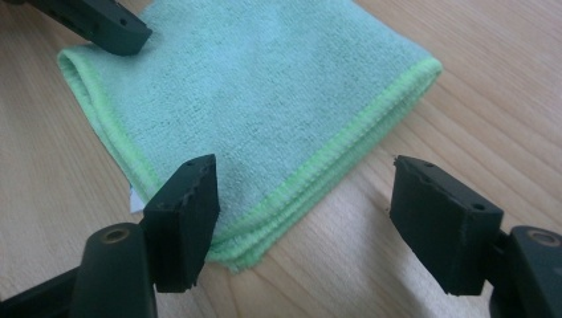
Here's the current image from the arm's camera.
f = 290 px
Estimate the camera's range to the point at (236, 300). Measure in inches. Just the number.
4.0

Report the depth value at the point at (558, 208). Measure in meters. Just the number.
0.109

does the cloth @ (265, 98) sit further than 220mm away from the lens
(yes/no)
no

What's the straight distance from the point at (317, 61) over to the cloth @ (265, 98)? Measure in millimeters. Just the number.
31

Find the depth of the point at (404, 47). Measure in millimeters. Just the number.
116

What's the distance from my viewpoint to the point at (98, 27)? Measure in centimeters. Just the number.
11.8

